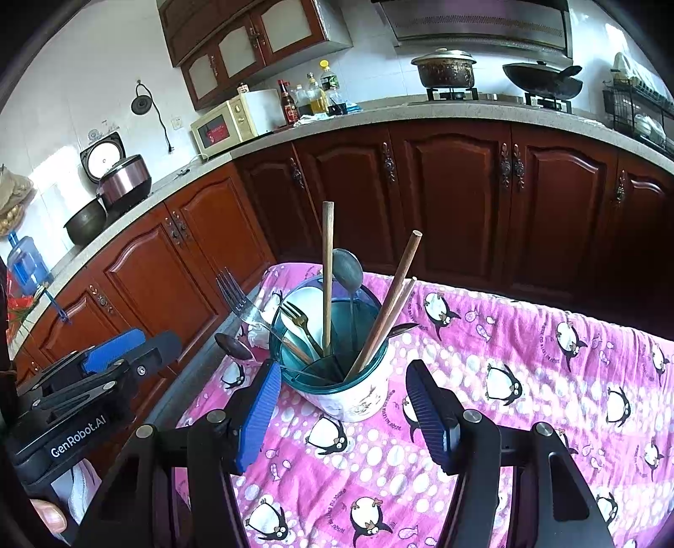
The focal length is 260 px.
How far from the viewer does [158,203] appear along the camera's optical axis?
0.82 metres

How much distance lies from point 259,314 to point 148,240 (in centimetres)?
93.7

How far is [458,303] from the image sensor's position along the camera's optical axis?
32.2 cm

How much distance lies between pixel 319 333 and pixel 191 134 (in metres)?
1.78

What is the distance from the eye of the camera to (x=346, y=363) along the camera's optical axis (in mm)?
266

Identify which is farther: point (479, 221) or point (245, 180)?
point (245, 180)

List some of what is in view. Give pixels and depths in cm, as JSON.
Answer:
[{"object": "dark-bowled spoon", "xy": [231, 345], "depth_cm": 21.3}, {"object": "grey metal spoon", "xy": [348, 267], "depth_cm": 25.2}, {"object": "silver metal fork", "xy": [236, 295], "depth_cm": 22.9}, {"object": "pink penguin-print cloth", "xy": [526, 379], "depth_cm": 25.6}, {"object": "white plastic spoon", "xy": [303, 310], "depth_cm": 28.1}]

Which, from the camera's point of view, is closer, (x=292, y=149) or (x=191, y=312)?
(x=292, y=149)

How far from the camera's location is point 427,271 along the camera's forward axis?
106.7cm

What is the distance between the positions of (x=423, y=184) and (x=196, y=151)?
1484 millimetres

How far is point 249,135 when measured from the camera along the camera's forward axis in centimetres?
114.6

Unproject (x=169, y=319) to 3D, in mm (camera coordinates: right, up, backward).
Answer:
(-752, -87, -970)

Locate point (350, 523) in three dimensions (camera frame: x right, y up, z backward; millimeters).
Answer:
(11, -235, -198)

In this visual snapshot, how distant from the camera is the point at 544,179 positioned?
557 millimetres

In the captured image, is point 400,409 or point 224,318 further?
point 224,318

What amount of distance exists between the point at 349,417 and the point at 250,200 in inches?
49.19

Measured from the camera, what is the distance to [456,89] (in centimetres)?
68.2

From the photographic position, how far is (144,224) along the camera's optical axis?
2.597ft
